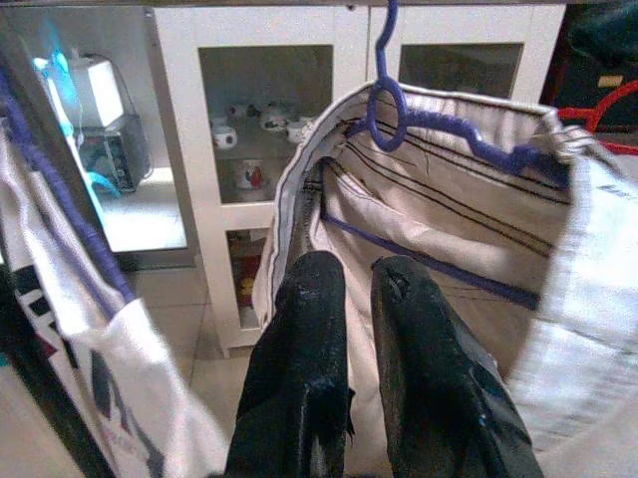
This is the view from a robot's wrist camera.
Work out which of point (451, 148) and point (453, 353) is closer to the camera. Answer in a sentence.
Between point (451, 148) and point (453, 353), the one closer to the camera is point (453, 353).
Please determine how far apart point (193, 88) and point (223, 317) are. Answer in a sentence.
Point (193, 88) and point (223, 317) are 550 mm apart.
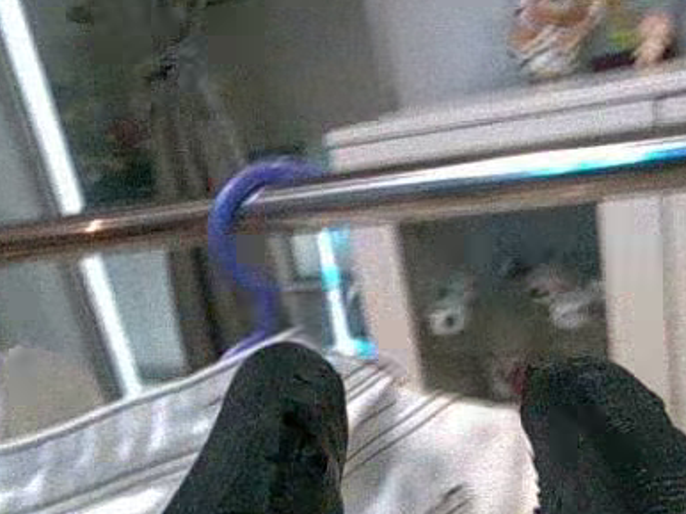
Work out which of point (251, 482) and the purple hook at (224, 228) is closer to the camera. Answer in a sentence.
Between point (251, 482) and the purple hook at (224, 228), the one closer to the camera is point (251, 482).
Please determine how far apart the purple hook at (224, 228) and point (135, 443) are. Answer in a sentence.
The purple hook at (224, 228) and point (135, 443) are 101 mm apart.
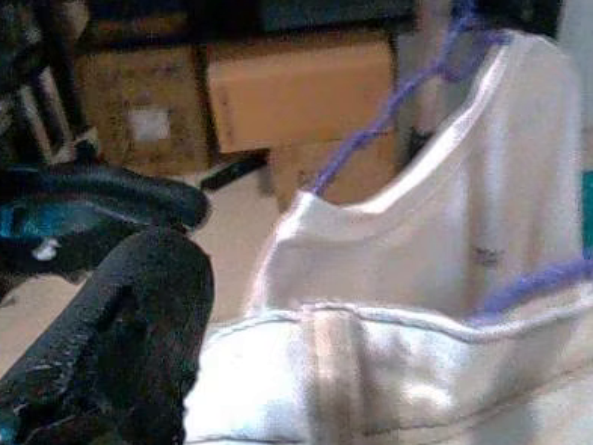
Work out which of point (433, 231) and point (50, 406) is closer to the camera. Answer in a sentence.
Between point (433, 231) and point (50, 406), the one closer to the camera is point (50, 406).
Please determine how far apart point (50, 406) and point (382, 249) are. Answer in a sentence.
Point (50, 406) and point (382, 249) are 311 mm apart.
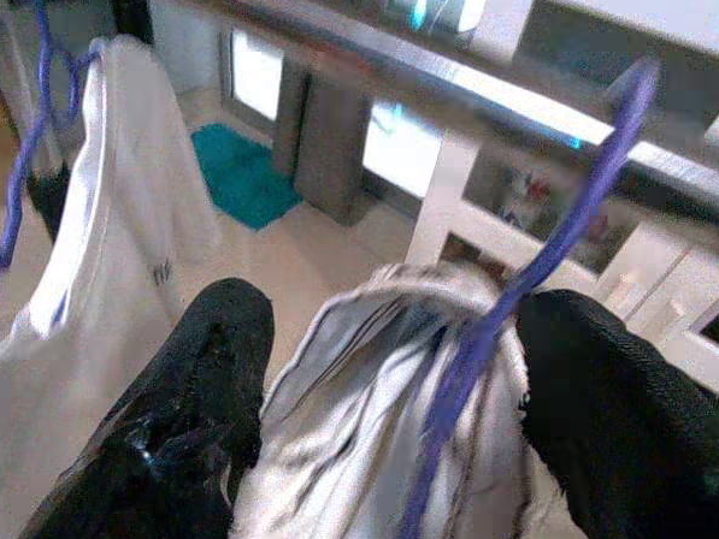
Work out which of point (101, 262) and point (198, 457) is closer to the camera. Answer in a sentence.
Between point (101, 262) and point (198, 457), the one closer to the camera is point (198, 457).
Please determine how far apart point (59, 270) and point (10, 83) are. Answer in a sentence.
Point (59, 270) and point (10, 83) are 118 mm apart.
